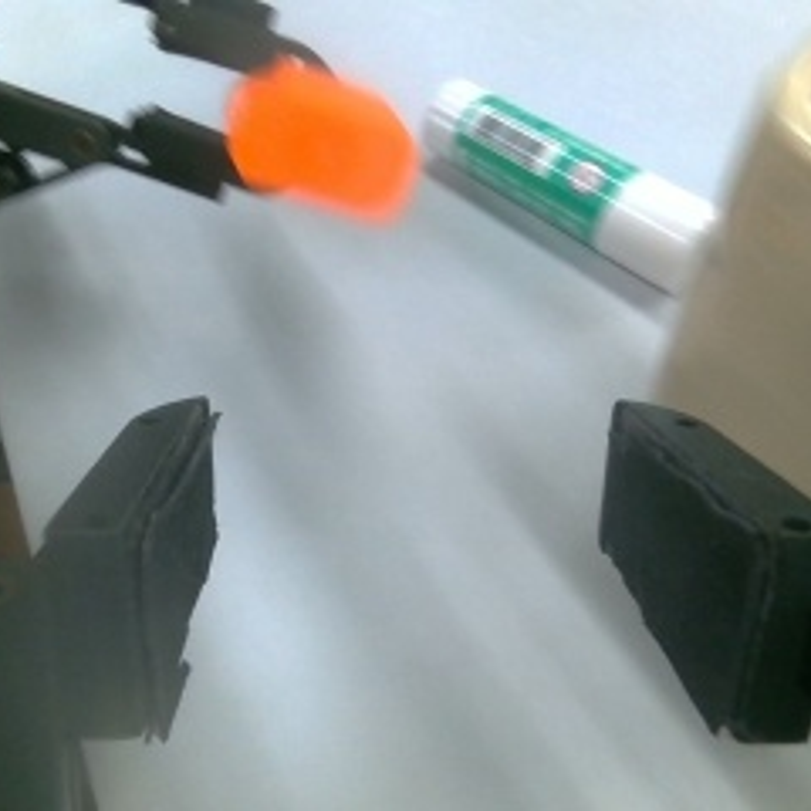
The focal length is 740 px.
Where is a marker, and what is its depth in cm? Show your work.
Position in the image: (606, 201)
Endpoints: (546, 219), (584, 144)
Span in the image = √((584 - 546)² + (219 - 144)²) = 84 px
Real span ≈ 2.3 cm
Depth = focal length · real span / span in the image = 740 · 2.3 / 84 = 20.3 cm
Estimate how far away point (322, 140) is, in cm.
13.8
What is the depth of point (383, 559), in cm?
18.6
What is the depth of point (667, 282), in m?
0.20
